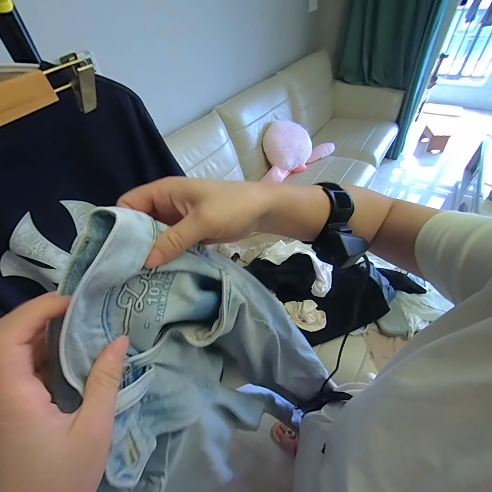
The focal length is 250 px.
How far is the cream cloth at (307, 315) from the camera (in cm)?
104.1
